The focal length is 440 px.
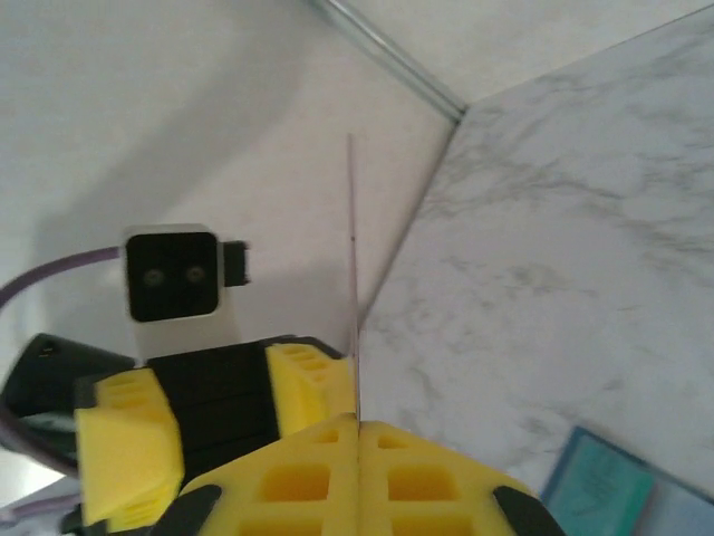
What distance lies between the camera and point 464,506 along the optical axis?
59mm

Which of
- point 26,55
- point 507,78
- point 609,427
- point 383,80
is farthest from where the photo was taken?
point 383,80

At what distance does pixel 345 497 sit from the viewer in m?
0.061

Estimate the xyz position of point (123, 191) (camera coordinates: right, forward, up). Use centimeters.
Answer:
(-32.8, 61.2, 11.2)

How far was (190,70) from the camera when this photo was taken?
0.671 meters

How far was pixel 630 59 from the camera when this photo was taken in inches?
21.10

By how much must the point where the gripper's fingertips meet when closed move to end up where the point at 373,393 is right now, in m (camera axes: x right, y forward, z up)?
(0.024, 0.572, -0.148)

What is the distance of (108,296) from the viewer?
1.939 feet

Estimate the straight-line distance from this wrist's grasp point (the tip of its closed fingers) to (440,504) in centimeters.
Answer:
3.5

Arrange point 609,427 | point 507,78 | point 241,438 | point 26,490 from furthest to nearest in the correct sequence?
1. point 507,78
2. point 26,490
3. point 609,427
4. point 241,438

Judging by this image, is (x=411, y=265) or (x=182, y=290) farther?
(x=411, y=265)

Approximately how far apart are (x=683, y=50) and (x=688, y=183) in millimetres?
184

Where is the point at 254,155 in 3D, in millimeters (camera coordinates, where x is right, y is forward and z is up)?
(-167, 720, 190)

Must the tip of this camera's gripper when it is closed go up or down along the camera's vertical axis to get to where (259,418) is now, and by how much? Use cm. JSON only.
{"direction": "down", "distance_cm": 3.4}

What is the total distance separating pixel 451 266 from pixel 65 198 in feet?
1.764

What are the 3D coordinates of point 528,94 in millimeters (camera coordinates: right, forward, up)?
(271, 689, 280)

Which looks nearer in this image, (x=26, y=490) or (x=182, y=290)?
(x=182, y=290)

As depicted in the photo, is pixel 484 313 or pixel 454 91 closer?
pixel 484 313

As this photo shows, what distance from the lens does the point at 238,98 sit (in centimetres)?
70.3

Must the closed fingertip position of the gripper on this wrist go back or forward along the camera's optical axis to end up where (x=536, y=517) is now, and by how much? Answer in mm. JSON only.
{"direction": "back", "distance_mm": 37}

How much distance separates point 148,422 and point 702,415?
0.363 m

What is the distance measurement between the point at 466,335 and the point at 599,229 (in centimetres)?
19.5

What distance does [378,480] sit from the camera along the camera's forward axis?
66 millimetres

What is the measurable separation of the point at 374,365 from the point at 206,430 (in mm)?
515

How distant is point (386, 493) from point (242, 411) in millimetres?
158

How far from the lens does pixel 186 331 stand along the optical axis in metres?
0.208

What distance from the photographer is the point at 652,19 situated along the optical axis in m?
0.519
